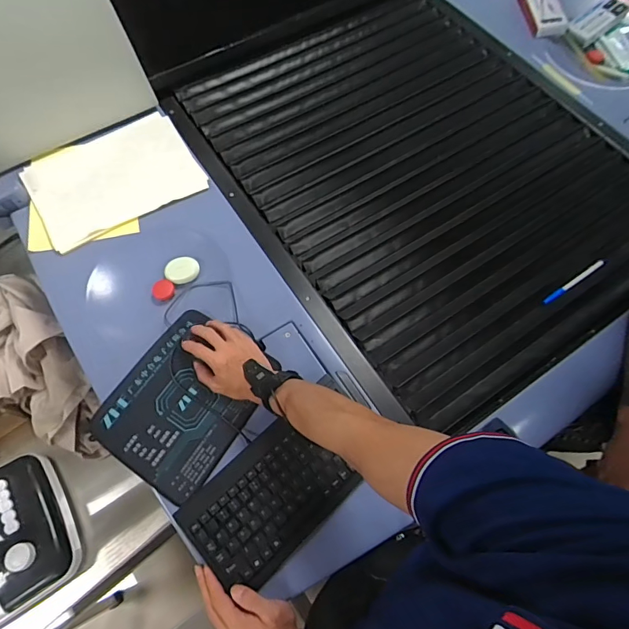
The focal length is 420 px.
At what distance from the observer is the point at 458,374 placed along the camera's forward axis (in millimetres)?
716

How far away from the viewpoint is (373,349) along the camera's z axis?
0.707m

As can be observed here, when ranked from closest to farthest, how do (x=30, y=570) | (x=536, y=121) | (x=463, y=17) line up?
1. (x=30, y=570)
2. (x=536, y=121)
3. (x=463, y=17)

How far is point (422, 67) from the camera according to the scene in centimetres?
96.6

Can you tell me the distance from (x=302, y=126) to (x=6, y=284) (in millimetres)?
735

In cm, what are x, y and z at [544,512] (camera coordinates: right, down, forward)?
(13.4, 11.5, 24.2)

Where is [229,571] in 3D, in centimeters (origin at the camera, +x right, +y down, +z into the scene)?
(-11.3, 33.9, 55.0)

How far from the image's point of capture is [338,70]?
0.981m

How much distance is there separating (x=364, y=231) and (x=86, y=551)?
0.833 meters

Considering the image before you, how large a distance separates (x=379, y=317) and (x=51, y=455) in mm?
761

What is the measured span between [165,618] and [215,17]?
6.345ft

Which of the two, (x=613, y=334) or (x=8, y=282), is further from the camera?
(x=8, y=282)

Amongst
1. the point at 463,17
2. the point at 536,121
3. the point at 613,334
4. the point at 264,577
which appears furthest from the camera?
the point at 463,17

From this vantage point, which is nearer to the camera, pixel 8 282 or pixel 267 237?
pixel 267 237

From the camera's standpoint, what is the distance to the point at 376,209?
809mm

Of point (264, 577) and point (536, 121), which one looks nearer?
point (264, 577)

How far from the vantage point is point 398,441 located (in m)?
0.374

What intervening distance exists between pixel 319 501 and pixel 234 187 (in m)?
0.594

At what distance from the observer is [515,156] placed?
2.882ft

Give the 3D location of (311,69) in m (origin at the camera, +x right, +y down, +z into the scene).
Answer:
(-0.006, -0.578, 0.982)

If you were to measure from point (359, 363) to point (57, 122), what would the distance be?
2.482 feet

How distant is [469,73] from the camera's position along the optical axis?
0.935m

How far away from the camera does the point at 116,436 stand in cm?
64.2
